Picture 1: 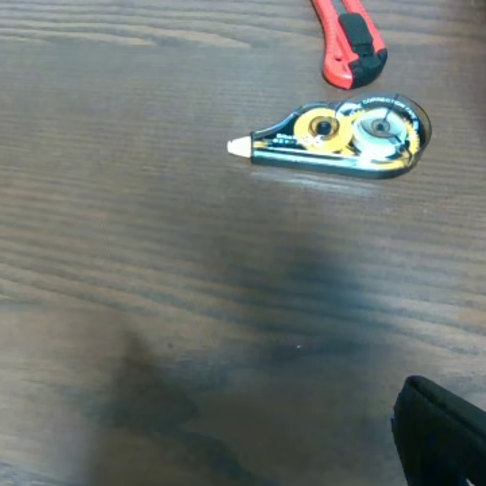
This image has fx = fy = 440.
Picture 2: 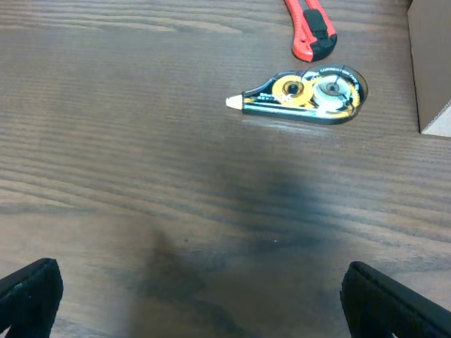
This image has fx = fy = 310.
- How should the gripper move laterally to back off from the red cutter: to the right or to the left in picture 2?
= left
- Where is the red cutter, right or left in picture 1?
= right
